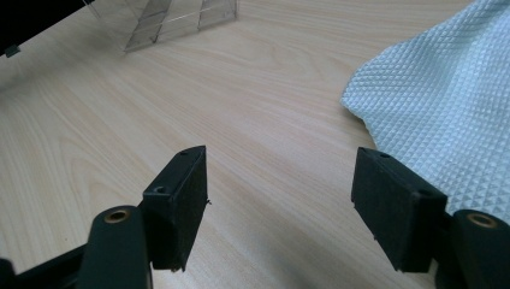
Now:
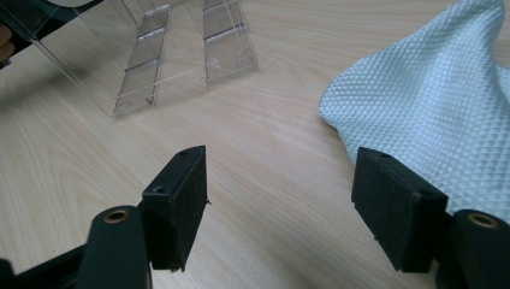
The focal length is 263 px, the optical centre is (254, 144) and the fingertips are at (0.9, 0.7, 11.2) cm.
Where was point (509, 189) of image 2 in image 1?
out of view
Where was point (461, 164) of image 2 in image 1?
[506, 158]
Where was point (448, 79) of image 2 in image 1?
[484, 70]
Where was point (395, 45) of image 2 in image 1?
[425, 33]
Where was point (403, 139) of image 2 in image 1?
[434, 131]
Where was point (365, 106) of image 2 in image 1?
[391, 97]
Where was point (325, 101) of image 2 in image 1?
[349, 92]
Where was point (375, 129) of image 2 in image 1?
[404, 121]
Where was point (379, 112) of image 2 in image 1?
[407, 104]
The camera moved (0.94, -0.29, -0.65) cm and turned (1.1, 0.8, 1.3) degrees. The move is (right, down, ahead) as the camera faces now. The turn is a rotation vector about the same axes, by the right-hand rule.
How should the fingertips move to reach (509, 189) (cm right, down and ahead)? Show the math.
Match in image 1: out of view, so can't triangulate
Depth by eye ≈ 9.5 cm
Right of the camera = (x - centre x) · depth / focal length = (509 - 254) · 9.5 / 263 = 9.2 cm
Down from the camera = (y - centre y) · depth / focal length = (189 - 144) · 9.5 / 263 = 1.6 cm
Offset = (right, down, depth) - fingertips = (9.2, 1.6, 9.5) - (0.9, 0.7, 11.2) = (8.3, 0.9, -1.7) cm
Between the fingers? no
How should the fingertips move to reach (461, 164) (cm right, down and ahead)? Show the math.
Match in image 1: (506, 158)
Lens distortion: small
Without the rotation = (506, 158) rotated by (-1.1, -0.8, -1.3) degrees = (500, 157)
Parallax in x = 500 - 461 = 39 px
Pixels from centre = 500 - 254 = 246 px
Depth = (focal length · move right - pixels from centre · move ahead) / parallax = (263 · 0.94 - 246 · (-0.65)) / 39 = (247.22 - (-159.9)) / 39 = 407.12 / 39 = 10.4 cm
Right of the camera = (x - centre x) · depth / focal length = (461 - 254) · 10.4 / 263 = 8.2 cm
Down from the camera = (y - centre y) · depth / focal length = (164 - 144) · 10.4 / 263 = 0.8 cm
Offset = (right, down, depth) - fingertips = (8.2, 0.8, 10.4) - (0.9, 0.7, 11.2) = (7.3, 0.1, -0.8) cm
Between the fingers? no
